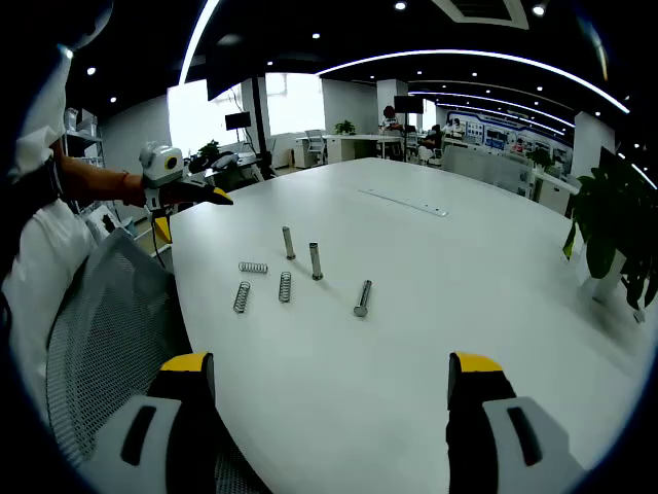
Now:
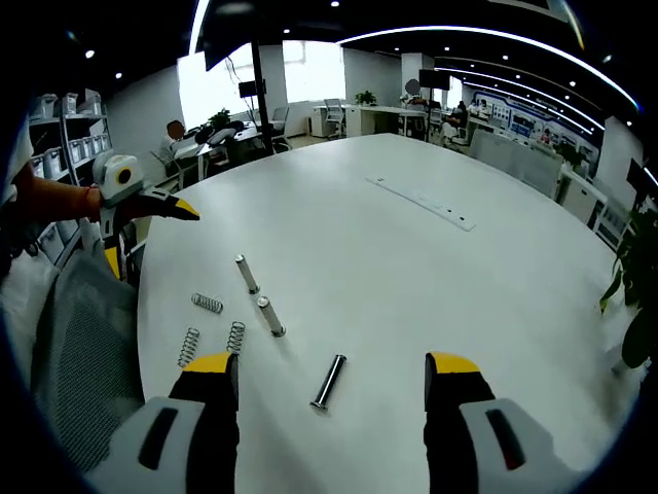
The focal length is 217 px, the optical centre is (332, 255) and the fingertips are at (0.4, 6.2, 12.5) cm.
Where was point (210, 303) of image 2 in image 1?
[256, 266]
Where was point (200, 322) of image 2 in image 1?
[249, 280]
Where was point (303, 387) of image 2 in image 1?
[344, 304]
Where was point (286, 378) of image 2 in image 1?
[329, 301]
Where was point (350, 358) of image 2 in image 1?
[375, 286]
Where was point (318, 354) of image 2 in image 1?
[350, 285]
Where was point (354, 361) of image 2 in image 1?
[378, 290]
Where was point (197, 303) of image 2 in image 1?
[243, 269]
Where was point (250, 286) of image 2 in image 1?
[288, 253]
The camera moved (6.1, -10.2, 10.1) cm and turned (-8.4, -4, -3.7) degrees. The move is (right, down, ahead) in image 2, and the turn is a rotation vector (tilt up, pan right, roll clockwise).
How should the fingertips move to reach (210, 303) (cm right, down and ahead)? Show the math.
In image 1: (256, 266)
Lens distortion: too large to triangulate
Depth by eye ≈ 25.0 cm
Right of the camera ≈ -16.2 cm
Down from the camera ≈ 6.3 cm
Offset = (right, down, depth) - fingertips = (-16.2, 6.3, 25.0) - (0.4, 6.2, 12.5) = (-16.6, 0.1, 12.5) cm
Would closing now pinch that exact spot? no
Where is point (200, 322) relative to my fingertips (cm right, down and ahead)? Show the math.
In image 1: (249, 280)
Lens distortion: too large to triangulate
Depth by eye ≈ 23.5 cm
Right of the camera ≈ -17.1 cm
Down from the camera ≈ 8.8 cm
Offset = (right, down, depth) - fingertips = (-17.1, 8.8, 23.5) - (0.4, 6.2, 12.5) = (-17.5, 2.6, 11.0) cm
Would closing now pinch that exact spot? no
